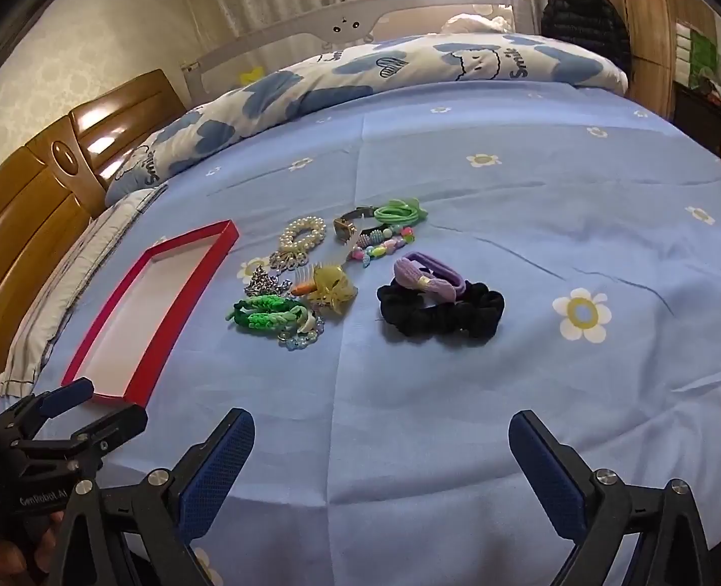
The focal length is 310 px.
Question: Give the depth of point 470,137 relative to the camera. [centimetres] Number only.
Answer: 46.2

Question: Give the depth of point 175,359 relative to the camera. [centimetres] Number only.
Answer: 26.9

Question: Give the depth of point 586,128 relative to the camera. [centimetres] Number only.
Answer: 43.7

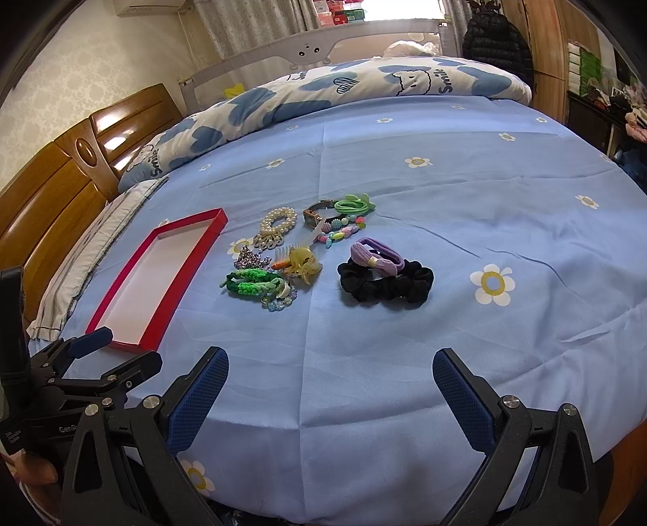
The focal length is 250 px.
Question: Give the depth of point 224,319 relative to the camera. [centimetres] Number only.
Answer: 25.7

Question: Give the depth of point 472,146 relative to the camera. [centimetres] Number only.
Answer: 41.4

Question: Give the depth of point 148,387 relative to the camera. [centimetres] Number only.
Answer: 21.0

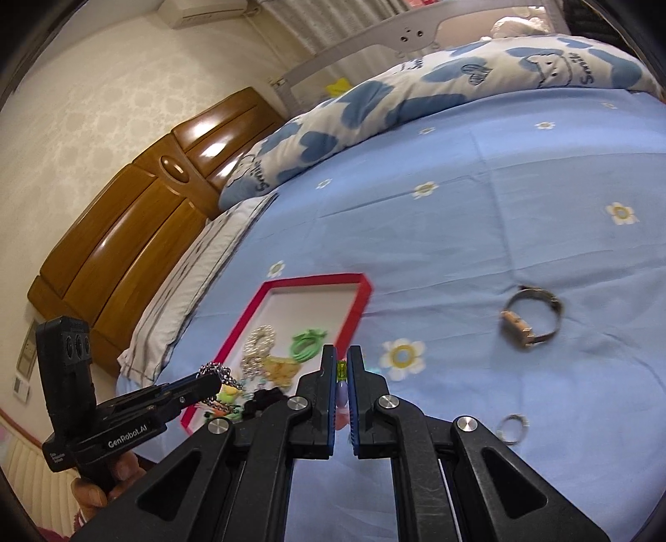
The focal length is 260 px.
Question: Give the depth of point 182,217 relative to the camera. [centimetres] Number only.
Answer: 96.9

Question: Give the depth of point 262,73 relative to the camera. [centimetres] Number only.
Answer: 135.0

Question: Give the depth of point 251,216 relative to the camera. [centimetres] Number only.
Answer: 80.1

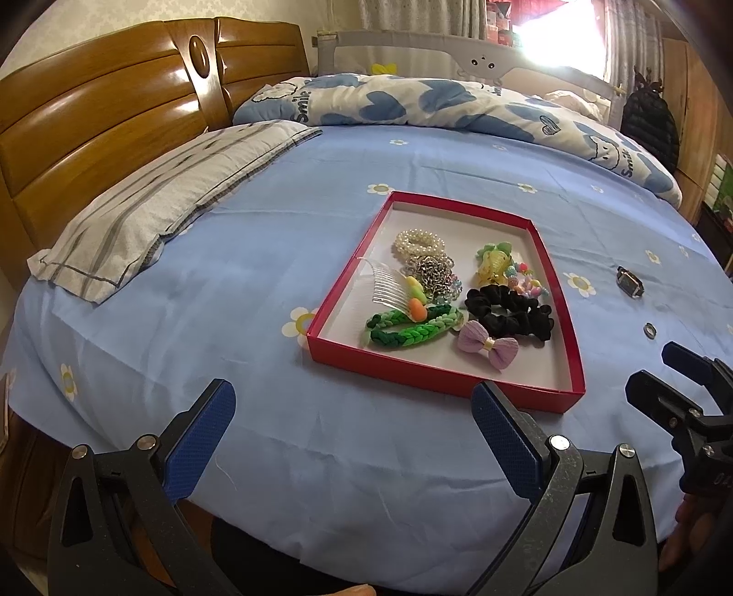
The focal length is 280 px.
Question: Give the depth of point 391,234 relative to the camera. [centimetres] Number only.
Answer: 34.6

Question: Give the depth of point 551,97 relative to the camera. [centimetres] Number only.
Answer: 111.7

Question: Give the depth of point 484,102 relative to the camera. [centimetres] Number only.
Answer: 71.3

